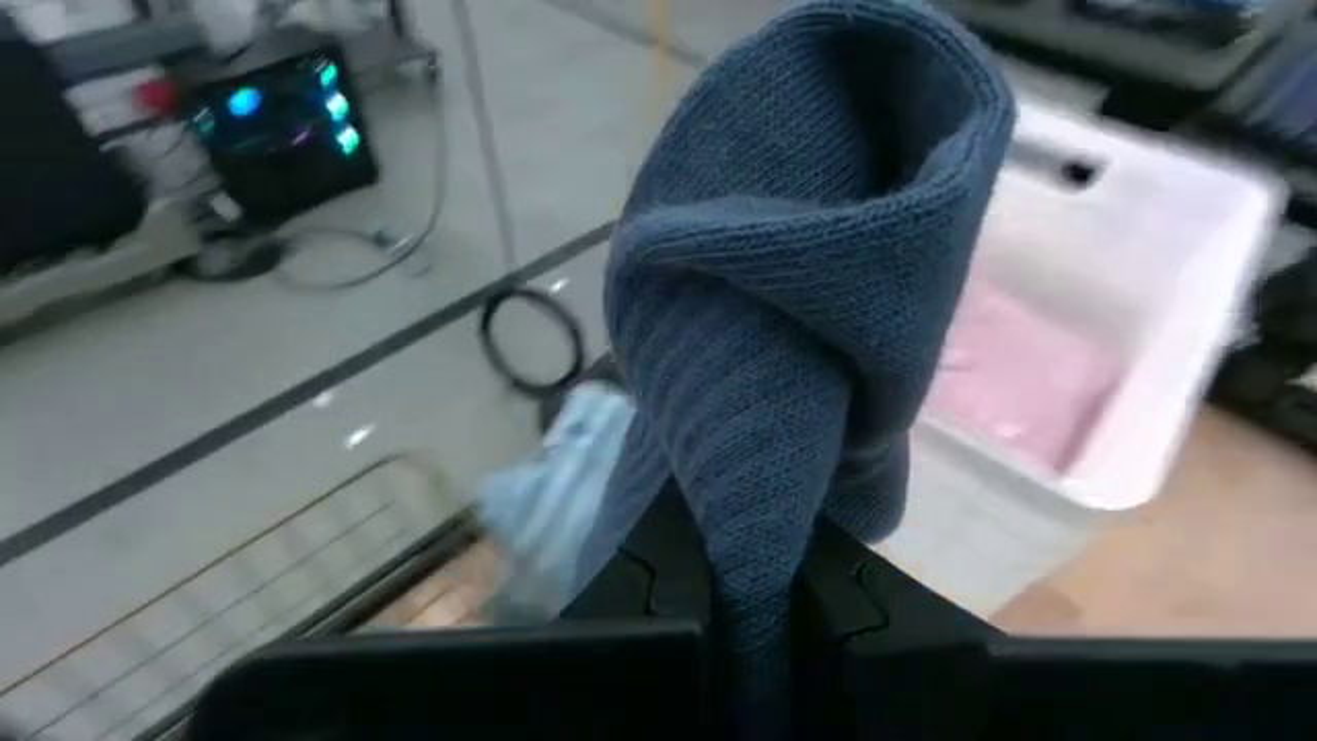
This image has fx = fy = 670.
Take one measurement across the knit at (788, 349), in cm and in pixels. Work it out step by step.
Actual size ≈ 4.6 cm
Edge pixels: (608, 260), (916, 412)
Size in the image = √((916 - 608)² + (412 - 260)²) = 343 px
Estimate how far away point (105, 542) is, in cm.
151.7
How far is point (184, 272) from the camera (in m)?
2.187
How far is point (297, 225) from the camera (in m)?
2.376
